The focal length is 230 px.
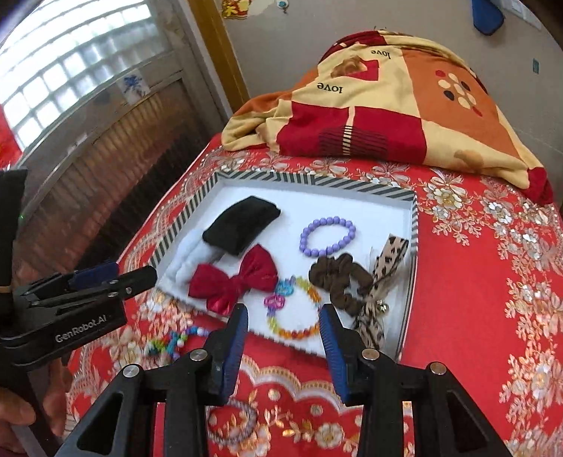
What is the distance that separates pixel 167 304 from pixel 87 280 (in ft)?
0.474

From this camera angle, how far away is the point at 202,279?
261 millimetres

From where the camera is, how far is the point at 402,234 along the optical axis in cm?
27.0

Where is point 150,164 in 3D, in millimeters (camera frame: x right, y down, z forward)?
(-344, -178, 528)

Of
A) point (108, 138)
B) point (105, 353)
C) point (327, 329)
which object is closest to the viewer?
point (327, 329)

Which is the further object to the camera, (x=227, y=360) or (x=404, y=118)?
(x=404, y=118)

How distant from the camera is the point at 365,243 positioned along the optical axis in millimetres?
273

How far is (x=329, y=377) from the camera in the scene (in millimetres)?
186

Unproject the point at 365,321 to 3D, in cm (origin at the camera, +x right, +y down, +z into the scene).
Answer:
(7.2, 7.8, 17.7)

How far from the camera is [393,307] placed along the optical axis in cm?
21.4

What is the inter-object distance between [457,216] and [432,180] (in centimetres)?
8.3

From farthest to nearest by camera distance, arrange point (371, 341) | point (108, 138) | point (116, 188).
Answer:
point (116, 188)
point (108, 138)
point (371, 341)

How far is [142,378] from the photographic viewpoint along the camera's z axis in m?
0.058

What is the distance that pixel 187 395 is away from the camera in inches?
2.08

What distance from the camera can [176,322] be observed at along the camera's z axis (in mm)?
260

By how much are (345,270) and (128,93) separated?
59.9 cm

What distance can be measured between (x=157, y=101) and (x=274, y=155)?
37.8cm

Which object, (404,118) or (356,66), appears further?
(356,66)

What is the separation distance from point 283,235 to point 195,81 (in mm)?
618

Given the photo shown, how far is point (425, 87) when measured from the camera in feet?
1.193

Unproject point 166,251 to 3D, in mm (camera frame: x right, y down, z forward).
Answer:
(-173, 32, 318)

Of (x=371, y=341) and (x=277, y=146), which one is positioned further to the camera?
(x=277, y=146)

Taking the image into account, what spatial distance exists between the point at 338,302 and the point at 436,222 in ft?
0.628
